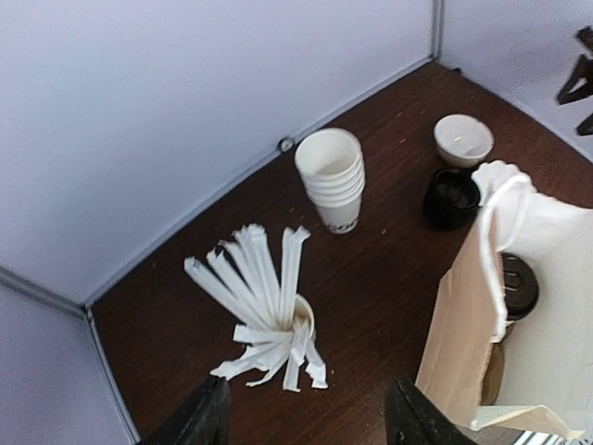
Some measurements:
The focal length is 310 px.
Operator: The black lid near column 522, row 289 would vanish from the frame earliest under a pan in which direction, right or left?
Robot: left
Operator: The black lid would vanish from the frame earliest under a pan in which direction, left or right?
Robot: left
